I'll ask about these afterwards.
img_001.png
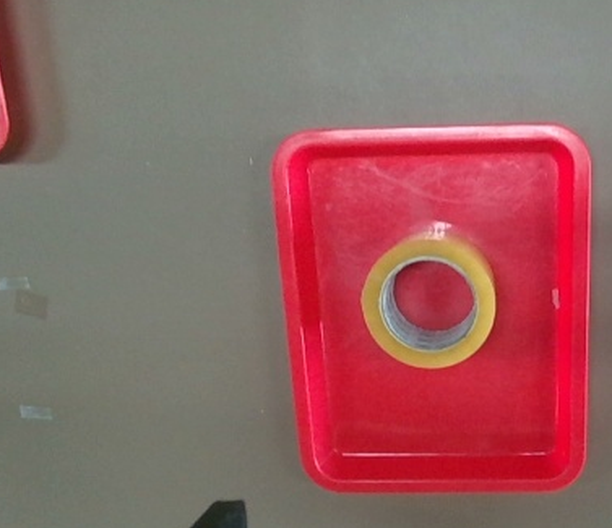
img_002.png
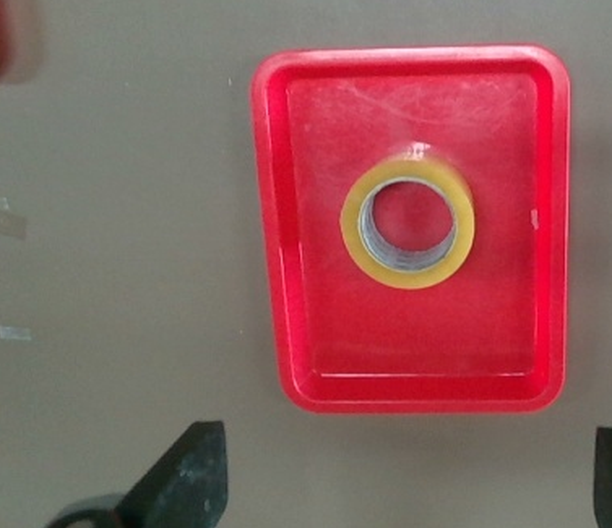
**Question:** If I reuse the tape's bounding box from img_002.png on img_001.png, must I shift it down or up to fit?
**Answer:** Down.

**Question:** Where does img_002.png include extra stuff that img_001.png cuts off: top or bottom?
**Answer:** Bottom.

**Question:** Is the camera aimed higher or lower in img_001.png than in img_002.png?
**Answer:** Higher.

